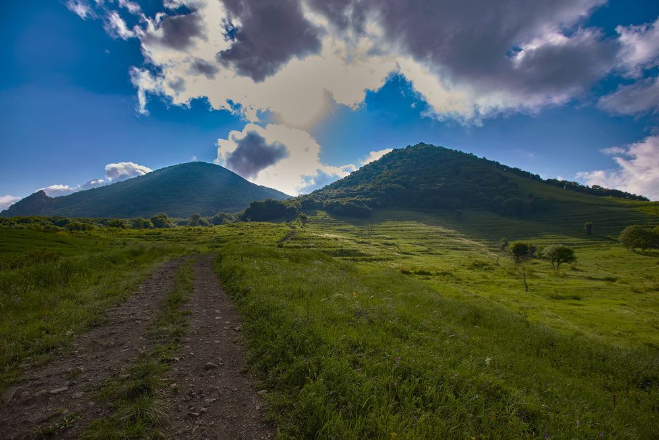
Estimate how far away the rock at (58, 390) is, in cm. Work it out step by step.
Endpoints: (48, 392), (67, 387)
Actual size ≈ 37.8 cm
Size in the image = sqrt((67 - 48)^2 + (392 - 387)^2) = 20 px
Focal length ≈ 230 px
Distance = focal length * actual size / size in the image = 230 * 37.8 / 20 = 434.7 cm
